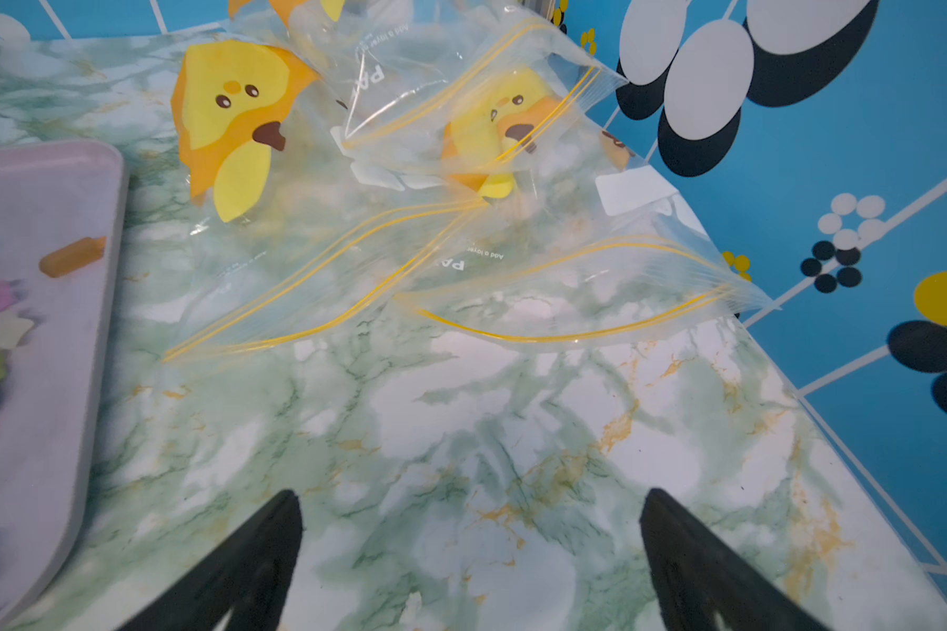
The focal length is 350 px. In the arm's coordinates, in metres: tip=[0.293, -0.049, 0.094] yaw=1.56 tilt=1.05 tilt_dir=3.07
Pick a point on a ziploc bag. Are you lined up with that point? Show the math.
Ziploc bag: pixel (313, 231)
Going straight down, the gripper lands at: (443, 530)
Offset right in the image: about -0.096 m
Offset up in the image: about 0.163 m
Image right, in the arm's axes = (cos(yaw), sin(yaw)) = (cos(1.56), sin(1.56)) = (0.011, 1.000)
Image up, in the arm's axes = (-sin(yaw), cos(yaw)) = (-1.000, 0.011)
Move = offset right * image right + offset up * image up = -0.096 * (0.011, 1.000) + 0.163 * (-1.000, 0.011) = (-0.164, -0.094) m
New position = tip + move = (0.293, -0.049) + (-0.164, -0.094) = (0.129, -0.143) m
Distance to move = sqrt((-0.164)^2 + (-0.094)^2) = 0.189 m
Lined up (within 0.02 m)? 0.189 >= 0.02, so no
